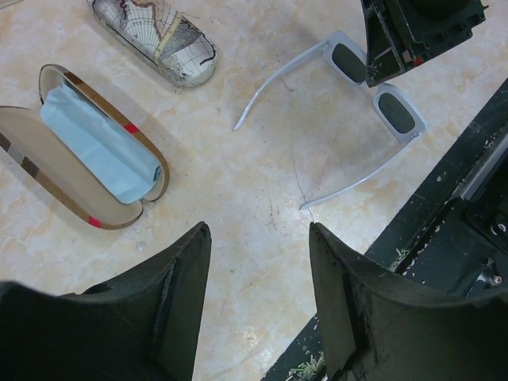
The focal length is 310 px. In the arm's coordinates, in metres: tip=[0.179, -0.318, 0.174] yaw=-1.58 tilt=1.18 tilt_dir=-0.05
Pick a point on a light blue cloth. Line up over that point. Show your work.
Light blue cloth: at (119, 160)
Going straight down, the gripper lands at: (244, 261)
Gap right in the image ≈ -0.123 m
Gap up in the image ≈ 0.090 m
Image right, in the arm's axes = (cos(yaw), sin(yaw)) = (cos(-1.58), sin(-1.58)) = (-0.009, -1.000)
Image up, in the arm's axes = (-sin(yaw), cos(yaw)) = (1.000, -0.009)
Move = gap right × image right + gap up × image up = -0.123 × (-0.009, -1.000) + 0.090 × (1.000, -0.009) = (0.091, 0.122) m
Target = tip + move = (0.179, -0.318) + (0.091, 0.122) = (0.270, -0.196) m
Length of the move = √(0.091² + 0.122²) = 0.152 m
Lined up before the move (within 0.02 m)? 0.152 ≥ 0.02, so no
